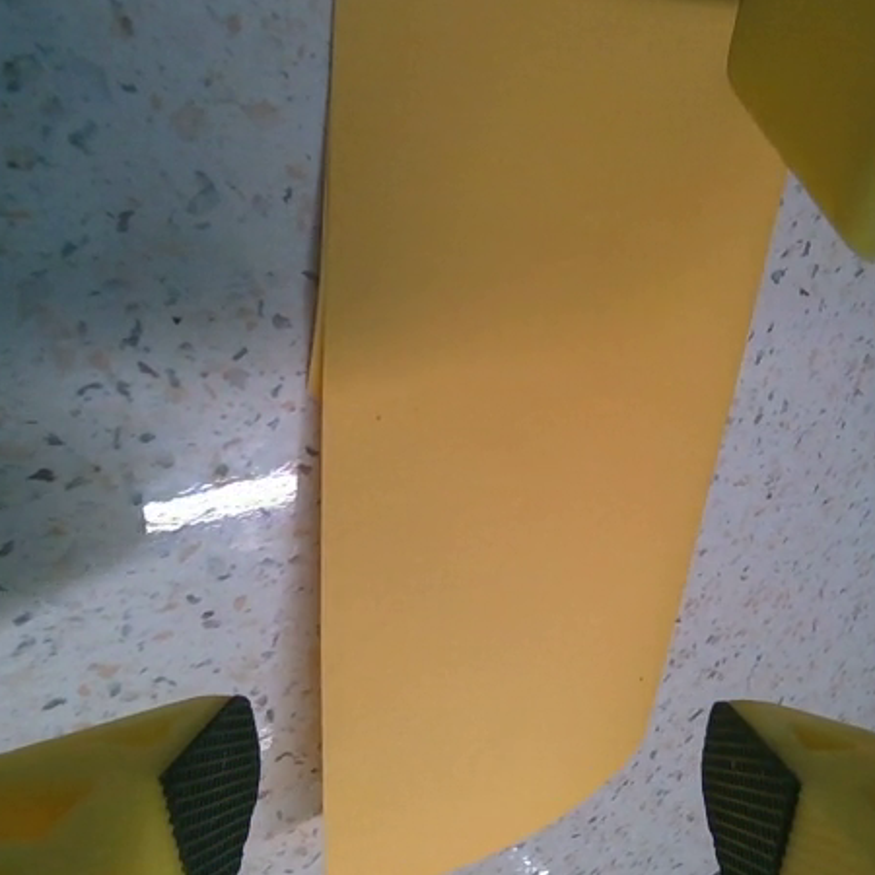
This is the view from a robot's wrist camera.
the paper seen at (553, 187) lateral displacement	right by 1.1 cm
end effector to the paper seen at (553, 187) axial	6.2 cm
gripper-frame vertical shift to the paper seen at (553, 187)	up by 5.6 cm
